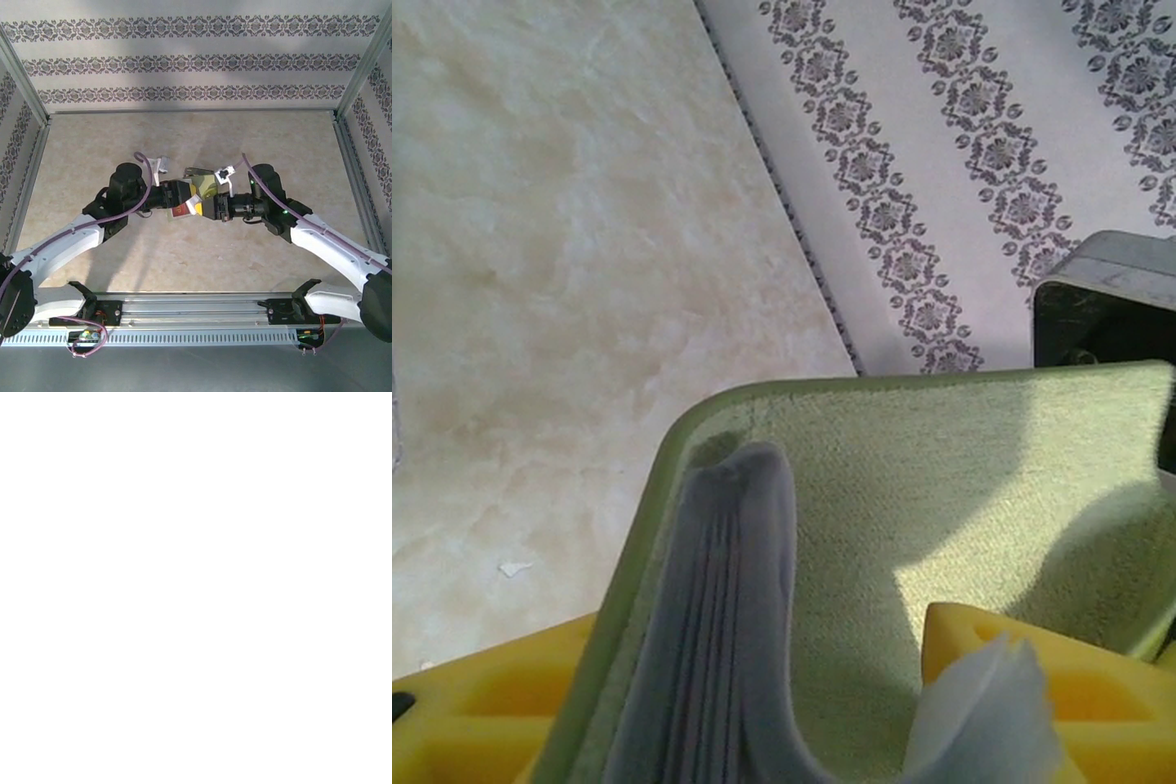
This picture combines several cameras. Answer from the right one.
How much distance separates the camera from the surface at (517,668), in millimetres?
72 millimetres.
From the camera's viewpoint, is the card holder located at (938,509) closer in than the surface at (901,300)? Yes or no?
Yes.
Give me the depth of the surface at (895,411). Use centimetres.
10.3 centimetres.
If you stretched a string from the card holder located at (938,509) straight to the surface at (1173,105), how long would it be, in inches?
24.2 inches.
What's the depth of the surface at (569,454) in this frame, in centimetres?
34.8 centimetres.
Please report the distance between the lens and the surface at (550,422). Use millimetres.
346 millimetres.
